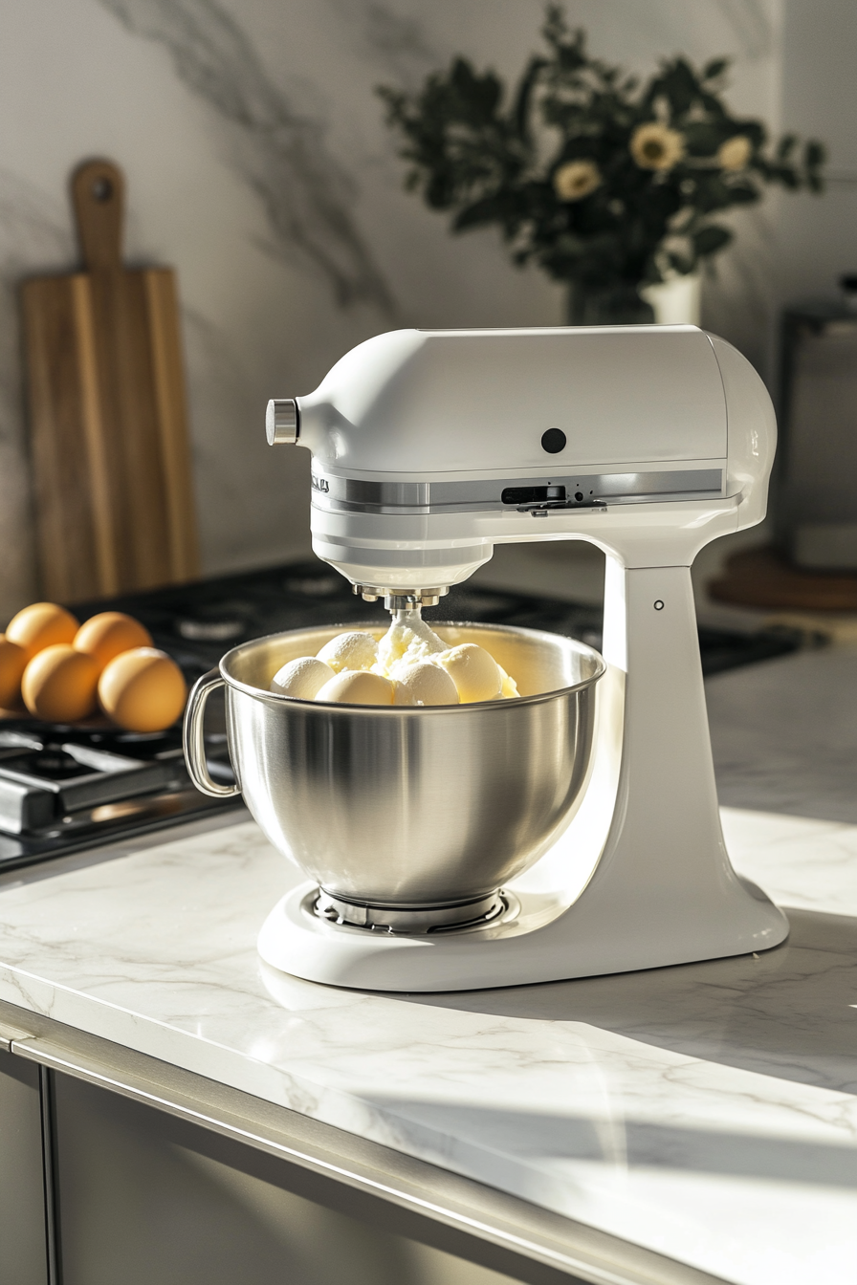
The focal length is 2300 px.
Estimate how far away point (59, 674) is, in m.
1.592
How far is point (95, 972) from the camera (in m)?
1.223
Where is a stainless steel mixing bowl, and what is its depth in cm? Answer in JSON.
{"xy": [408, 773], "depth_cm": 117.0}
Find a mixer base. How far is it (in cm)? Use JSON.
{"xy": [516, 941], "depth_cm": 121.5}
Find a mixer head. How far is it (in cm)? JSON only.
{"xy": [528, 450], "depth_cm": 119.1}
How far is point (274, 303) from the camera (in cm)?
231.6
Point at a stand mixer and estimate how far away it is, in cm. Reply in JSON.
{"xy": [532, 481], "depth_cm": 119.7}
